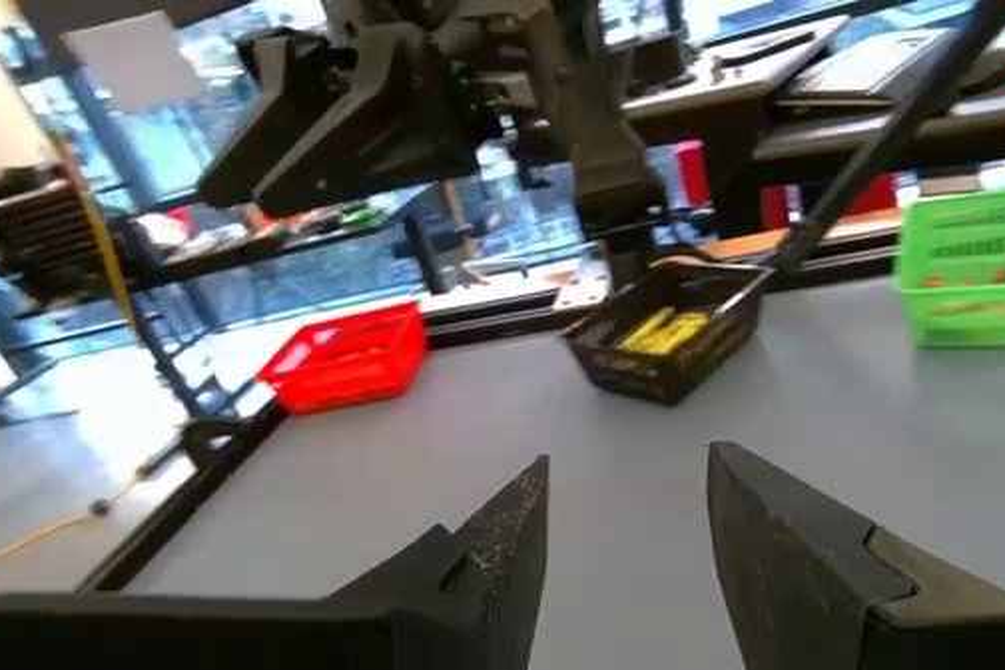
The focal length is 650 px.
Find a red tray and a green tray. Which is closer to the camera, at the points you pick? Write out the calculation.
Red tray: pixel (347, 361), depth ≈ 62.1 cm
Green tray: pixel (982, 236), depth ≈ 52.5 cm
Comparison: 52.5 < 62.1
Answer: green tray
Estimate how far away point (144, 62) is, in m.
2.96
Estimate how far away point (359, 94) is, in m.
0.26
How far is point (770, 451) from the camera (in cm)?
41.7
